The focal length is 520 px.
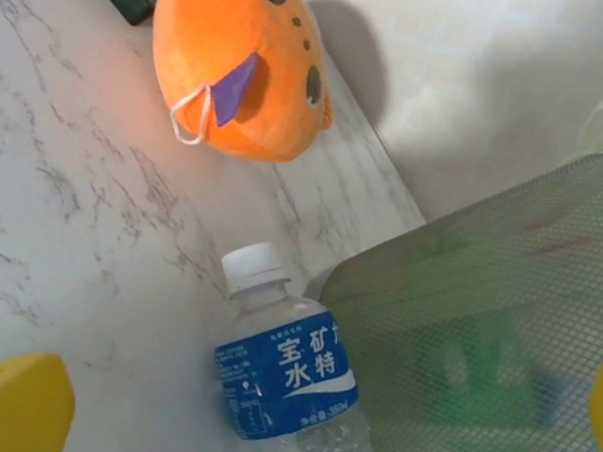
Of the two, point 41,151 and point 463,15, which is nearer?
point 41,151

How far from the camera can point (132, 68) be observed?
29.4cm

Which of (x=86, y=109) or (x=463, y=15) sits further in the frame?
(x=463, y=15)

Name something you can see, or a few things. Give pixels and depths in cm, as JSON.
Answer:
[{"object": "bin", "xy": [525, 291], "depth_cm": 24.2}, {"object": "blue-labelled bottle", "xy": [294, 398], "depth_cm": 23.1}]

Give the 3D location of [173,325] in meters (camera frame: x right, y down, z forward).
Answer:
(-0.062, 0.049, 0.256)

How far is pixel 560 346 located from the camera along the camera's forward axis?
0.732ft

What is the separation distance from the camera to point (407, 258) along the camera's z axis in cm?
31.3

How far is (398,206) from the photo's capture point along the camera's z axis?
1.877 feet

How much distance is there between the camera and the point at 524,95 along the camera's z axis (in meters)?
0.525

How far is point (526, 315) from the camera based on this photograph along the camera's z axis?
9.34 inches

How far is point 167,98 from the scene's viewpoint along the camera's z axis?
0.276 meters

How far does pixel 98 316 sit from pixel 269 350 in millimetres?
75

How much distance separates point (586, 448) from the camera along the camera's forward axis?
21.3 cm

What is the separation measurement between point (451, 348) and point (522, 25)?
0.372 meters

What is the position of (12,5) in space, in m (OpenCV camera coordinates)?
(-0.133, -0.101, 0.242)

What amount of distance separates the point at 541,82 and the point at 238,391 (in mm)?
445

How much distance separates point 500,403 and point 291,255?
0.565 ft

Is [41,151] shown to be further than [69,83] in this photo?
No
